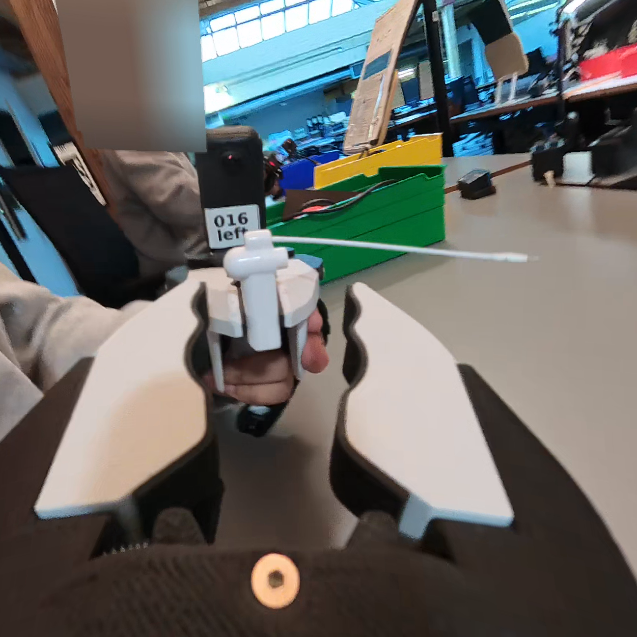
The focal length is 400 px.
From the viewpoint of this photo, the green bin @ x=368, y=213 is 53.0cm away.
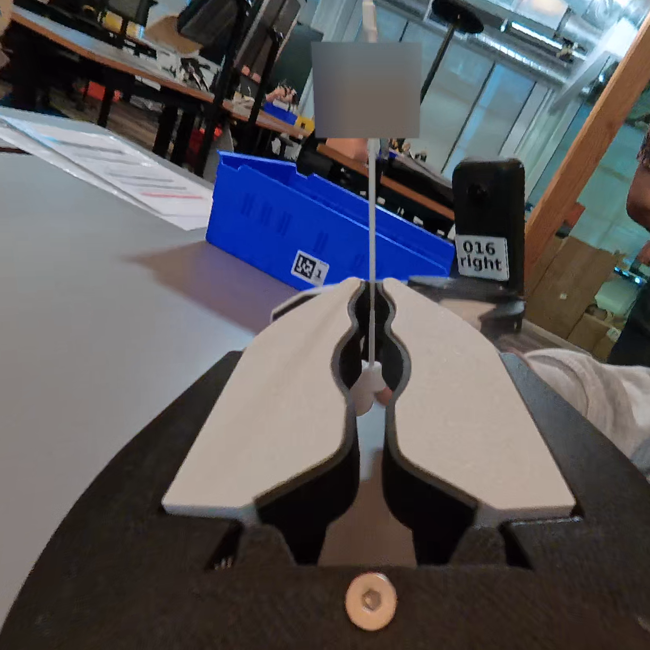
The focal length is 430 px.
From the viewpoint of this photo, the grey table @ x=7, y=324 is 27.7cm away.
